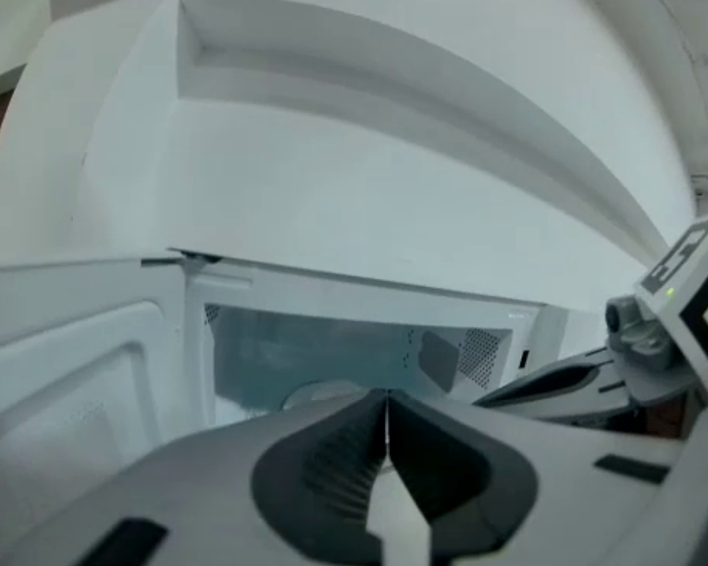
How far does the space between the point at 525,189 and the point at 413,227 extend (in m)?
0.409

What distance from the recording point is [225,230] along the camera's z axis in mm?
446

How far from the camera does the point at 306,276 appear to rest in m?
0.157

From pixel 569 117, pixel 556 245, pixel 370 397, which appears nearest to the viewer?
pixel 370 397

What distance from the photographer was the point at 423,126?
19.09 inches

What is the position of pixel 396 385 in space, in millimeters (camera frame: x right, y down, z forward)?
(79, 200, 429)

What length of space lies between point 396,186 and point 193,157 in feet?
1.446

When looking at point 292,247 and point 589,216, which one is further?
point 589,216

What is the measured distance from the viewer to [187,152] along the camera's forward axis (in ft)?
1.337

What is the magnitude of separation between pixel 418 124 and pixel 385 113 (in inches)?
3.32

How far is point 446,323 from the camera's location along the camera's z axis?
185 millimetres

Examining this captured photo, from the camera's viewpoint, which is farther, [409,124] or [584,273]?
[584,273]

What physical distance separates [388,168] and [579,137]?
1.876 feet

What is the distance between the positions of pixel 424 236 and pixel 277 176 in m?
0.348

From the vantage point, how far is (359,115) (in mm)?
457

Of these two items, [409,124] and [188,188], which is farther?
[409,124]

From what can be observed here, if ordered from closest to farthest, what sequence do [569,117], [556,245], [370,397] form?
[370,397]
[569,117]
[556,245]

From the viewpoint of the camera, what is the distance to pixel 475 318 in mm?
191

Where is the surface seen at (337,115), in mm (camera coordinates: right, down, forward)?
(-46, -366, 450)

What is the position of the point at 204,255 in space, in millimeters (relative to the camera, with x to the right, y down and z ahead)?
(-98, -17, 142)

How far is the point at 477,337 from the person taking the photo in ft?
0.853

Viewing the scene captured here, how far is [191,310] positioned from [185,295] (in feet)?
0.036

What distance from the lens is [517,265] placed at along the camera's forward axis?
0.588m
